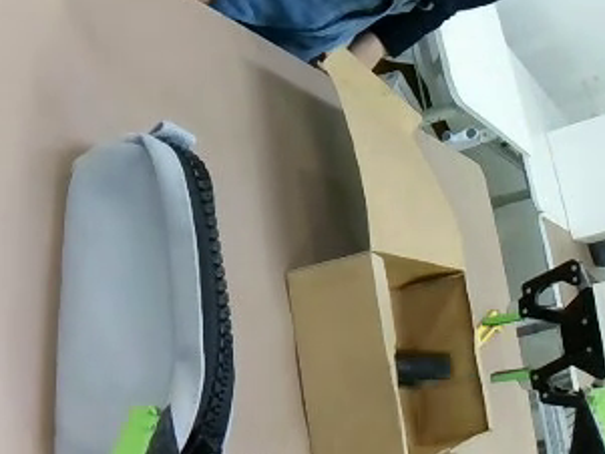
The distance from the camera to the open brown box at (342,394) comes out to 59.4 cm.
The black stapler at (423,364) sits 75.1 cm from the camera.
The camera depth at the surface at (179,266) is 38.9 cm.
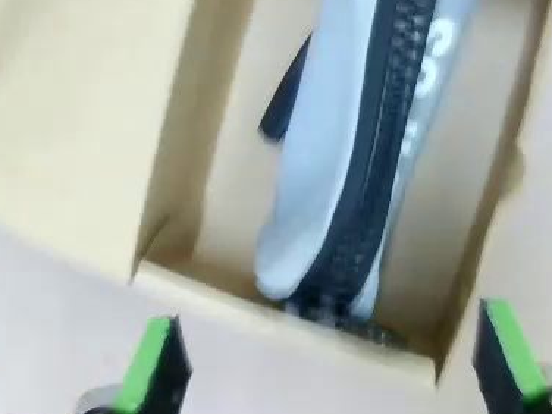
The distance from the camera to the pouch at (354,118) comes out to 23.4 cm.
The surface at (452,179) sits 33.0 cm from the camera.
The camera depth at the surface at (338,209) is 24.6 cm.
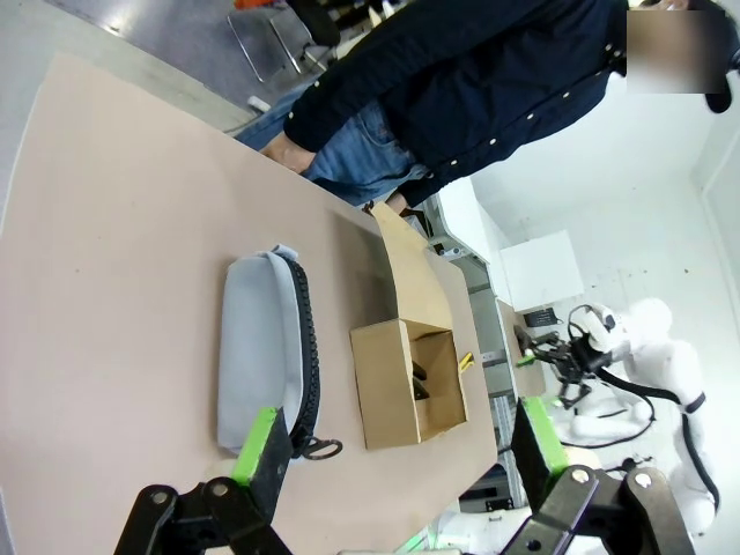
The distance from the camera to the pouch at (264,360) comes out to 38.0 cm.
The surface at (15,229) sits 24.3 cm from the camera.
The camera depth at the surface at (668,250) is 286.9 cm.
